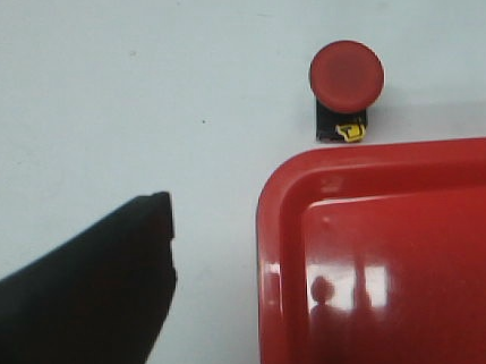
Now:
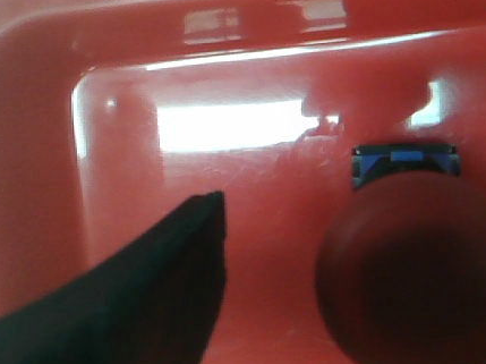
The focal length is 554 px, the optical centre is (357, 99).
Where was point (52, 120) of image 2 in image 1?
[298, 226]
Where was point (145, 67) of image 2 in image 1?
[343, 199]
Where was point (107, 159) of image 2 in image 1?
[320, 249]
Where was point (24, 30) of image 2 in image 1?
[307, 176]
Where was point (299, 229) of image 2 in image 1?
[424, 291]
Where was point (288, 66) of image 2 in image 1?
[416, 201]
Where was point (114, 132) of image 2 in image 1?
[325, 234]
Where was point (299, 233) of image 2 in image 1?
[424, 293]
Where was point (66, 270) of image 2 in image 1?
[301, 311]
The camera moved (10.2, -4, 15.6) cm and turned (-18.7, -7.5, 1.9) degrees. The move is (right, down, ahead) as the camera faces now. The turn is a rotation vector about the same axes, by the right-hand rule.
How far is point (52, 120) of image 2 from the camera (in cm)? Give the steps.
Same point in image 1: (298, 226)
Lens distortion: small
With the camera's turn undone = (298, 226) rotated by (18.7, 7.5, -1.9) degrees = (373, 43)
Parallax in x = 373 - 52 = 321 px
Pixels from centre = 373 - 357 = 16 px
Depth = (focal length × move right - pixels from centre × move ahead) / parallax = (554 × 10.2 - 16 × 15.6) / 321 = (5650.8 - 249.6) / 321 = 5401.2 / 321 = 16.8 cm
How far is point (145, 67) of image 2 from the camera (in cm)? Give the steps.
Same point in image 1: (343, 199)
Lens distortion: small
With the camera's turn undone = (343, 199) rotated by (18.7, 7.5, -1.9) degrees = (417, 16)
Parallax in x = 417 - 145 = 272 px
Pixels from centre = 417 - 357 = 60 px
Depth = (focal length × move right - pixels from centre × move ahead) / parallax = (554 × 10.2 - 60 × 15.6) / 272 = (5650.8 - 936) / 272 = 4714.8 / 272 = 17.3 cm
